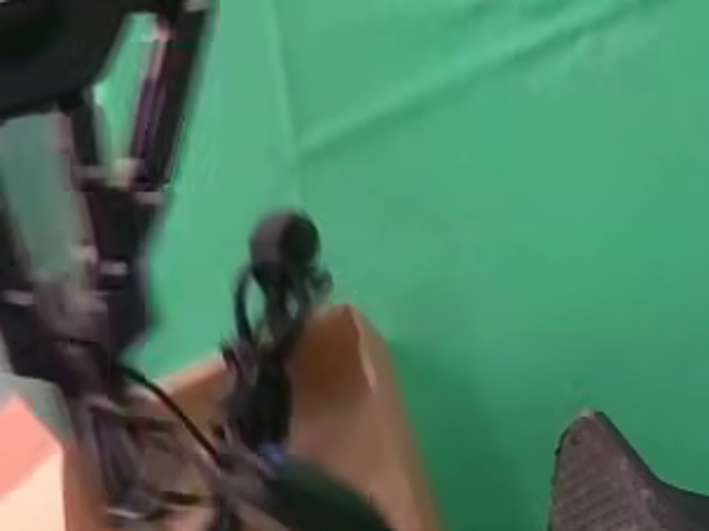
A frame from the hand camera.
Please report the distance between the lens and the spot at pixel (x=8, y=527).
Approximately 56 cm.

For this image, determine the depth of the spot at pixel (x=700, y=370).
Its depth is about 45 cm.

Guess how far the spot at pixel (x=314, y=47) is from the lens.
The spot at pixel (x=314, y=47) sits about 64 cm away.

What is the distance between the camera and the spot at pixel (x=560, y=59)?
The depth is 56 cm.

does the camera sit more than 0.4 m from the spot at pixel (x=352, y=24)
Yes

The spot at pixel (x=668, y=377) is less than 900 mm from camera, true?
Yes

